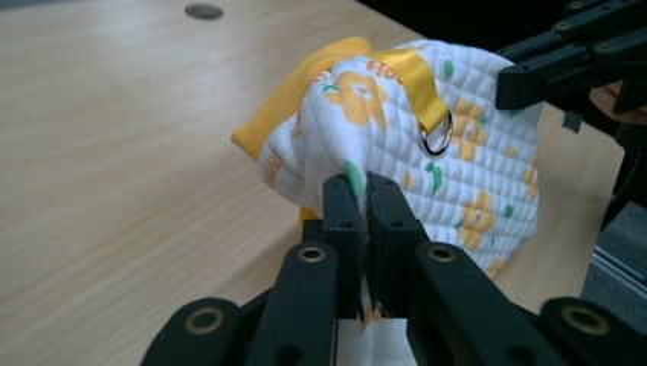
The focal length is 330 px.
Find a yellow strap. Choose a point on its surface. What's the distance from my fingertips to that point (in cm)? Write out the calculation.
Where the fingertips would meet: at (351, 205), depth ~ 11.4 cm
Yellow strap: at (414, 72), depth ~ 14.8 cm
Forward = object depth - fingertip depth = 14.8 - 11.4 = 3.4 cm
Right of the fingertips ~ 3.1 cm
Down from the fingertips ~ -5.7 cm
Distance = sqrt(forward**2 + right**2 + down**2) = sqrt(3.4**2 + 3.1**2 + (-5.7)**2) = 7.3 cm
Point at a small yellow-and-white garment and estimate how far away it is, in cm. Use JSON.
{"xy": [342, 119], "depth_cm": 11.1}
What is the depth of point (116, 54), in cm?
34.7
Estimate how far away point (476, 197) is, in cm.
17.8
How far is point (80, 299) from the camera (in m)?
0.190
